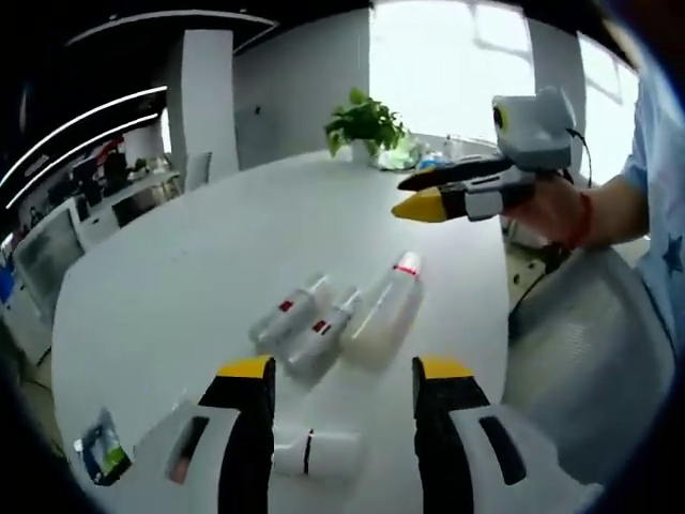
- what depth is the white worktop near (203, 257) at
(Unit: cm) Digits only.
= 38.1
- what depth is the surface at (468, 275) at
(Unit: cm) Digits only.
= 32.4
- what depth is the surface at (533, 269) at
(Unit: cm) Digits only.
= 137.1
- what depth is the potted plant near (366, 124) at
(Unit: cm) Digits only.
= 89.9
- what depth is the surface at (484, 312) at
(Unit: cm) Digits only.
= 25.8
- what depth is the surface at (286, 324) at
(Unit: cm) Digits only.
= 22.9
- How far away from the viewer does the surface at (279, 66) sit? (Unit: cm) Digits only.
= 223.9
